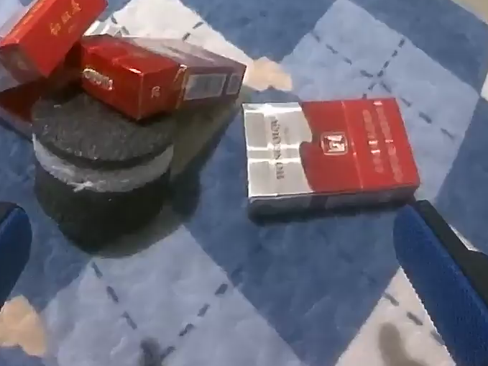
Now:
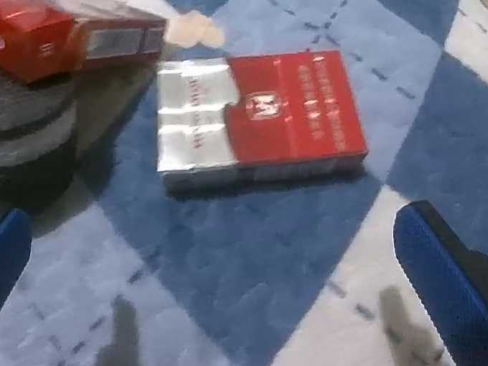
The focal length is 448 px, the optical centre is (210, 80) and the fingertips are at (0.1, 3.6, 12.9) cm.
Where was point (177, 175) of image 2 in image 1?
[262, 201]
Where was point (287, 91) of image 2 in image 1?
[353, 132]
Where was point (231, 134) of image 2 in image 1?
[307, 168]
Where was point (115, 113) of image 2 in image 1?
[197, 147]
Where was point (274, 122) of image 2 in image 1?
[344, 158]
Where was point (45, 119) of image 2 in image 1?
[154, 152]
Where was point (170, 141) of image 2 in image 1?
[256, 173]
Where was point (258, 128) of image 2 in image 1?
[330, 162]
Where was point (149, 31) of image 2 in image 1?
[232, 75]
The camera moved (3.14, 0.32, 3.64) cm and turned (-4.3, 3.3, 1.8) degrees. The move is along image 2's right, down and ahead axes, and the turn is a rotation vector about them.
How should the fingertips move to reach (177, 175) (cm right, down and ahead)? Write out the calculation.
Same point in image 1: (262, 201)
Lens distortion: small
Corrected for the turn = (262, 201) rotated by (4.3, -3.3, -1.8) degrees = (238, 164)
Disparity in x = 238 - 177 = 61 px
Pixels from centre = 238 - 210 = 28 px
Depth = (focal length · move right - pixels from centre · move ahead) / disparity = (448 · 3.14 - 28 · 3.64) / 61 = (1406.72 - 101.92) / 61 = 1304.8 / 61 = 21.4 cm
Right of the camera = (x - centre x) · depth / focal length = (177 - 210) · 21.4 / 448 = -1.6 cm
Down from the camera = (y - centre y) · depth / focal length = (175 - 80) · 21.4 / 448 = 4.5 cm
From the fingertips = (right, down, depth) - fingertips = (-1.6, 4.5, 21.4) - (0.1, 3.6, 12.9) = (-1.7, 0.9, 8.5) cm
Would the fingertips close on that exact spot? no
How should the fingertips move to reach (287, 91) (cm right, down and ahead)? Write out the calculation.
Same point in image 1: (353, 132)
Lens distortion: too large to triangulate
Depth by eye ≈ 22.8 cm
Right of the camera = (x - centre x) · depth / focal length = (287 - 210) · 22.8 / 448 = 3.9 cm
Down from the camera = (y - centre y) · depth / focal length = (91 - 80) · 22.8 / 448 = 0.6 cm
From the fingertips = (right, down, depth) - fingertips = (3.9, 0.6, 22.8) - (0.1, 3.6, 12.9) = (3.8, -3.0, 9.9) cm
Would the fingertips close on that exact spot? no
